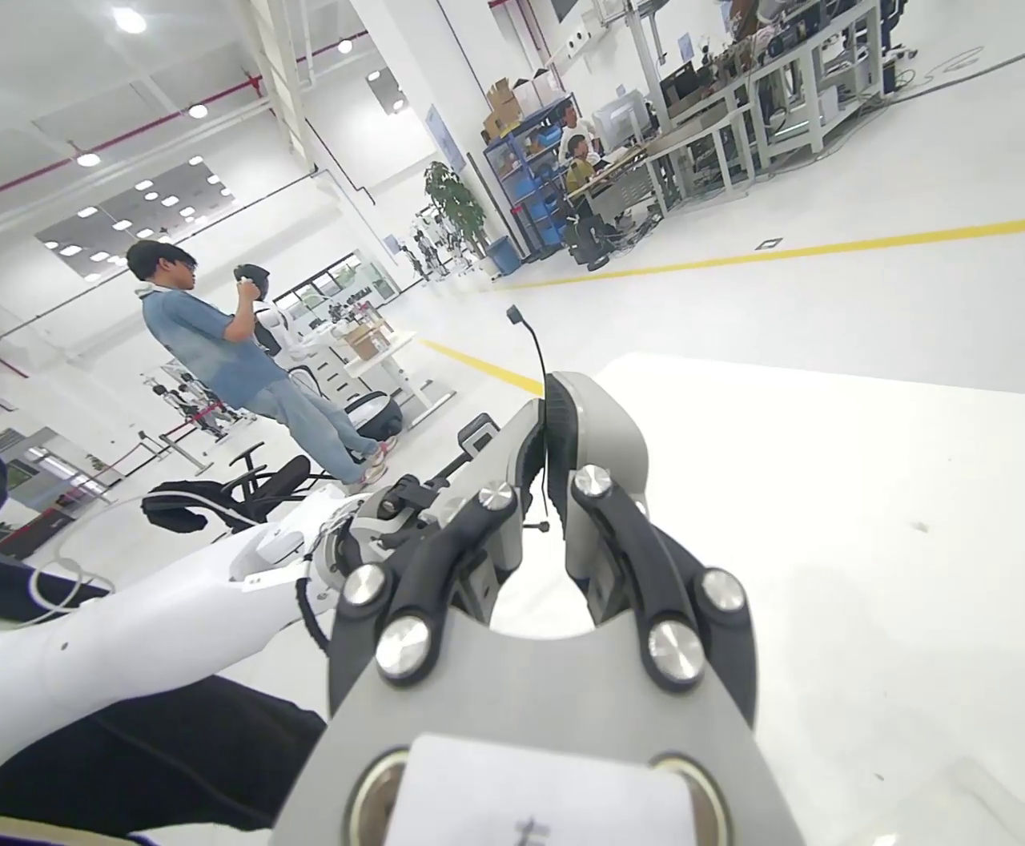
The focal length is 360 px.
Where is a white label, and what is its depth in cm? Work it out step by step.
Pixel: (464, 791)
Endpoints: (399, 790), (687, 790)
Apparent span = 687 - 399 = 288 px
Real span: about 3.6 cm
Distance from the camera = focal length * real span / apparent span = 360 * 3.6 / 288 = 4.5 cm
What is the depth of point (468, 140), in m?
4.42
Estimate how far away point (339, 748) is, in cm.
5.0
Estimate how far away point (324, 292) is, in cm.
572.7
